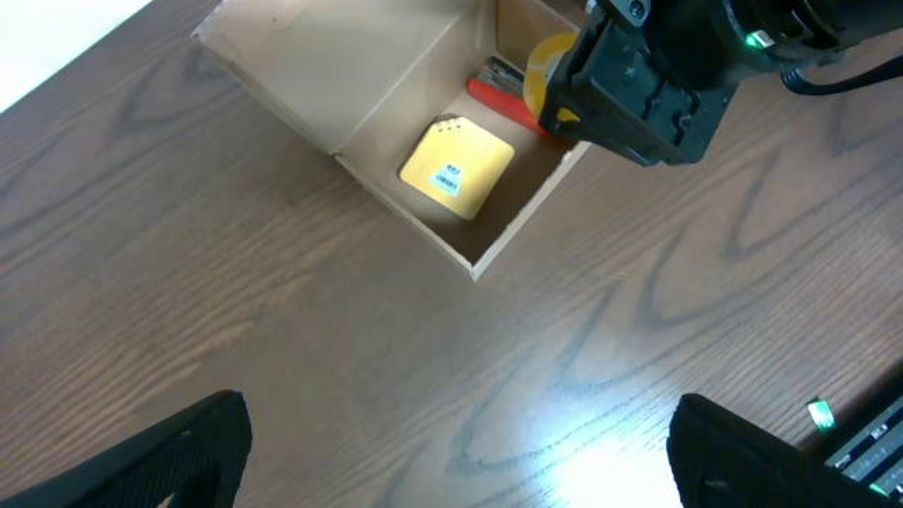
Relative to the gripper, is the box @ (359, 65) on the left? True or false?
True
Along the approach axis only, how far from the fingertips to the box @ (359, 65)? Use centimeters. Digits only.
31.3
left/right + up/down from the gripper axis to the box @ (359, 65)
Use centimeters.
left: 7.5 and up: 4.8
